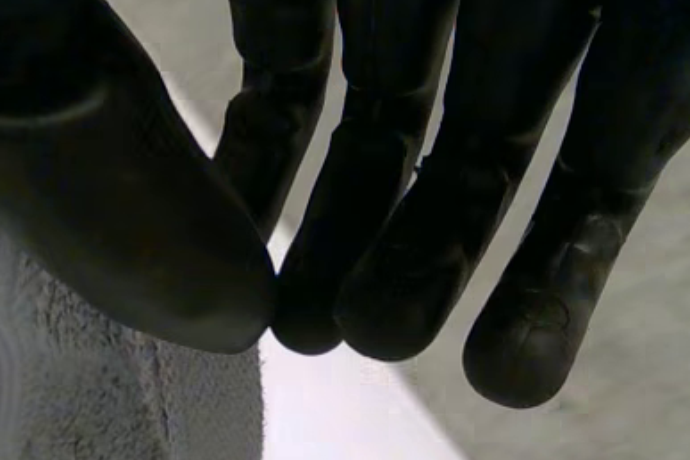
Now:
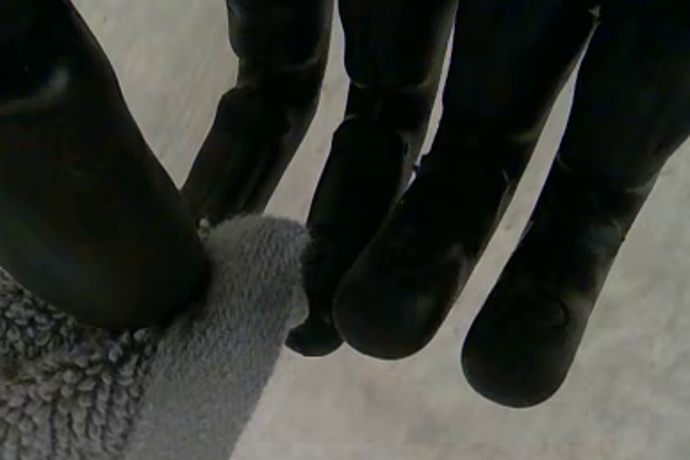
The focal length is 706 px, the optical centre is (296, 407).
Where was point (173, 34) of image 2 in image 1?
out of view
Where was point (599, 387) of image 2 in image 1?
out of view
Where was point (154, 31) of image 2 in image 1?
out of view
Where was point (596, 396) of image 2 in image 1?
out of view
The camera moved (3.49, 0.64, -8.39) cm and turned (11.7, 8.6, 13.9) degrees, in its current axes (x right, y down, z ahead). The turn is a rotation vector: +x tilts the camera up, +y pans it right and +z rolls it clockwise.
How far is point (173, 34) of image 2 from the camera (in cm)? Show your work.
In image 1: out of view, so can't triangulate
Depth by eye ~ 72.2 cm
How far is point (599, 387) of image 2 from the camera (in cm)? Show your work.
In image 1: out of view, so can't triangulate
Depth by eye ~ 65.9 cm
